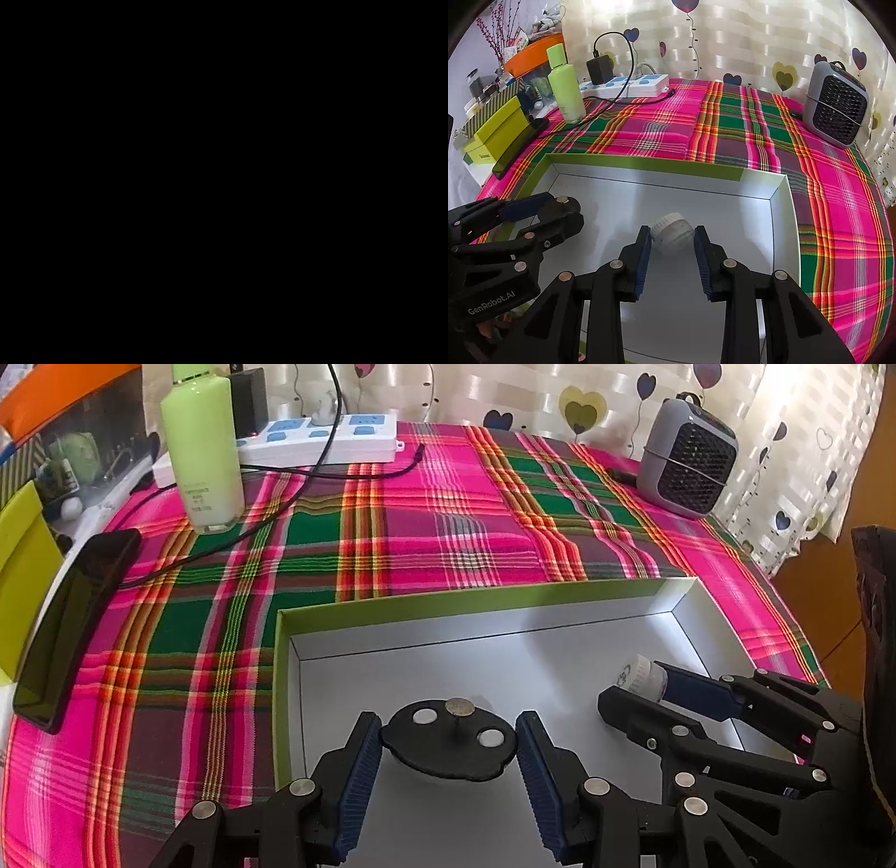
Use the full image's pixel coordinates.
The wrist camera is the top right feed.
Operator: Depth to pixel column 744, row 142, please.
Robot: 19.1 cm.
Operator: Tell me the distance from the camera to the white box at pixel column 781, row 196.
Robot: 11.6 cm.
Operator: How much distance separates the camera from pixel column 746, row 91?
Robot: 29.6 cm.
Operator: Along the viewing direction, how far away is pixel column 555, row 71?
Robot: 18.2 cm.
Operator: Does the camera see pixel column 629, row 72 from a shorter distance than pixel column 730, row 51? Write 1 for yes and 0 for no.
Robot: 0
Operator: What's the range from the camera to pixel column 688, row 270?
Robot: 11.3 cm.
